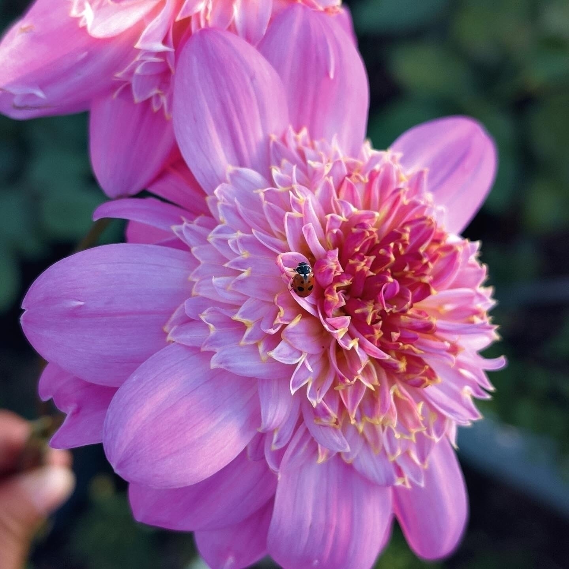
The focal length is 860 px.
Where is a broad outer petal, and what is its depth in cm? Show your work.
Location: (105, 308)
Edge pixels: (33, 346), (192, 262)
Apparent span = sqrt((192 - 33)**2 + (346 - 262)**2) = 180 px
Actual span ~ 2.9 cm
Depth = focal length * actual span / apparent span = 860 * 2.9 / 180 = 13.9 cm
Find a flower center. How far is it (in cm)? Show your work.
Location: (389, 291)
Edge pixels: (377, 215), (399, 377)
Apparent span = sqrt((399 - 377)**2 + (377 - 215)**2) = 163 px
Actual span ~ 2.9 cm
Depth = focal length * actual span / apparent span = 860 * 2.9 / 163 = 15.3 cm
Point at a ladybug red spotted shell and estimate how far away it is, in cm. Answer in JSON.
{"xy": [303, 280], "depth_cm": 14.0}
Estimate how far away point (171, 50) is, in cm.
14.2
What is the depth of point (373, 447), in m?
0.151
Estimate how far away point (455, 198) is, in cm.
17.1
